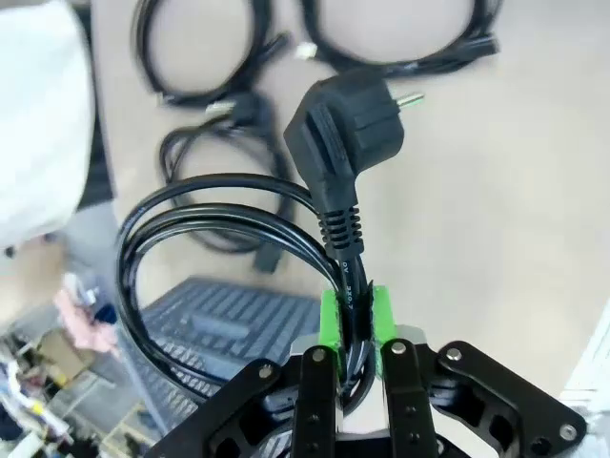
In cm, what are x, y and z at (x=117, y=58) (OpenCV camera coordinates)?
(-22.3, -20.8, 33.0)

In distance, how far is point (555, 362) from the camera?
1.001 feet

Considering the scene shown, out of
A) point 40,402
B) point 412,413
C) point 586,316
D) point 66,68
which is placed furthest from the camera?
point 40,402

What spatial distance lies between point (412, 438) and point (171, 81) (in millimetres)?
368

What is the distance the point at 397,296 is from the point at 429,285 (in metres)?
0.035

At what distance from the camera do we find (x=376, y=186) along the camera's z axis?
0.301 meters

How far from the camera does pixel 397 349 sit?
105 mm

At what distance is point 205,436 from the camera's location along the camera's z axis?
3.01 inches

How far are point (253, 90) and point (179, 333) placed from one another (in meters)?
0.239

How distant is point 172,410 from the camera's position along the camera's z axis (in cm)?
42.6

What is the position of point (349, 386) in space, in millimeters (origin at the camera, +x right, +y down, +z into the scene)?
(19, 67, 143)

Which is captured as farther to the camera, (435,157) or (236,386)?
(435,157)

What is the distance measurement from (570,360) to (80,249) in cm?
258.5

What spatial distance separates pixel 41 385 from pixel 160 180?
3.177m

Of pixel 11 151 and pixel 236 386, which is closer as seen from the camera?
pixel 236 386

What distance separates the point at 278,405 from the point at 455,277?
0.860 ft

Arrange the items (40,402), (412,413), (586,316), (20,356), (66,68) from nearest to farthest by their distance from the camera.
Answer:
(412,413) → (586,316) → (66,68) → (40,402) → (20,356)

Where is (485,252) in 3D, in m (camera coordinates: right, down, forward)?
(0.166, 0.016, 0.290)

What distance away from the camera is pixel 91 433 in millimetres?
3658

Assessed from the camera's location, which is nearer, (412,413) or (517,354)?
(412,413)

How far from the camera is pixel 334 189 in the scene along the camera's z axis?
0.116 metres

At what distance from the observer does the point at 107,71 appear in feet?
1.124

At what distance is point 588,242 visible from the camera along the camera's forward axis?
248 mm
